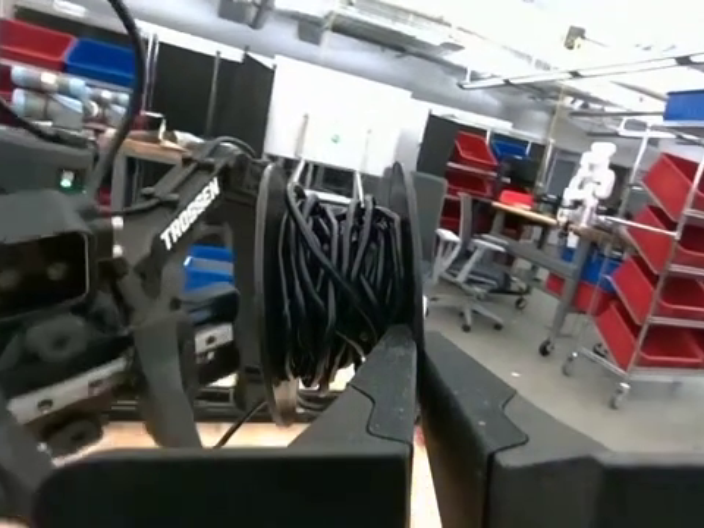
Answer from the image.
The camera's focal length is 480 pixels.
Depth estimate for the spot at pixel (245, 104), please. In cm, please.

430

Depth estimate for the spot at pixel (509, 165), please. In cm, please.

481

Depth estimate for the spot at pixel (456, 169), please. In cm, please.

471

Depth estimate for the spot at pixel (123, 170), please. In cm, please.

230

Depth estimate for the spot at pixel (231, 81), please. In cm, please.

427

